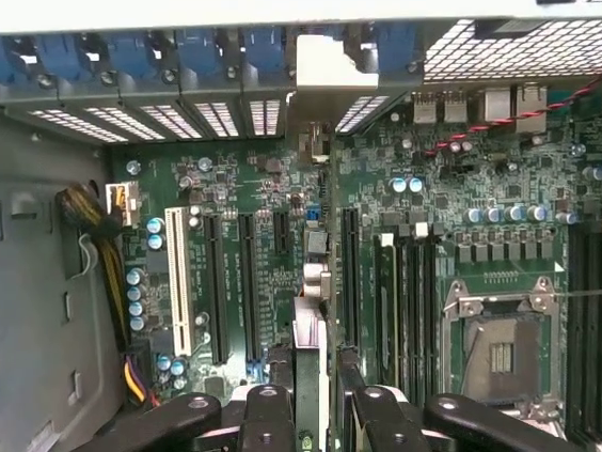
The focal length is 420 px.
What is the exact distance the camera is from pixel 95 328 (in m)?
0.221

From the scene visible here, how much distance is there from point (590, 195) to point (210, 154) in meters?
0.237

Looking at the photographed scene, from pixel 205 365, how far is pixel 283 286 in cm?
6.8

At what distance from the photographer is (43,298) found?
0.173 meters

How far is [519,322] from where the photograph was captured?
266mm

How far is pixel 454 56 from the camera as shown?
0.577 feet

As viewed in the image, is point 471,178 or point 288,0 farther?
point 471,178

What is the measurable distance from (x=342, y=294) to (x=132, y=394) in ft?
0.432

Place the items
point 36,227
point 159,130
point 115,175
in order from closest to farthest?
point 36,227, point 159,130, point 115,175

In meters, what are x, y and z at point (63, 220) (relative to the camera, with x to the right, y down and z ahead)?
(-0.111, -0.002, 0.191)

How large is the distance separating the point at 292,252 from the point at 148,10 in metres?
0.173

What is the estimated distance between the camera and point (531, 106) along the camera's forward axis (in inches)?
9.03

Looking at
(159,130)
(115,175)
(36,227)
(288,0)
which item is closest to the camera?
(288,0)

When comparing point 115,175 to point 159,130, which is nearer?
point 159,130

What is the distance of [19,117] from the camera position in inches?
5.91

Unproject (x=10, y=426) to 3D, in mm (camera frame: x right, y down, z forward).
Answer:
(-105, 73, 145)

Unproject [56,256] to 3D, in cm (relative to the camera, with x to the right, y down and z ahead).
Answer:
(-11.0, 1.4, 18.4)

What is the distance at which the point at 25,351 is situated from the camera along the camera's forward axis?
15.7 centimetres

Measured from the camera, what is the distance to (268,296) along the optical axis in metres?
0.255

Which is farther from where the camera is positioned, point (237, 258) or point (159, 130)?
point (237, 258)

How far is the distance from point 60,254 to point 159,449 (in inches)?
5.36

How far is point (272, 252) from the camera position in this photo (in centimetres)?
25.4

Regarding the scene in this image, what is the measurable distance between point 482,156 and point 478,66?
7.9 cm
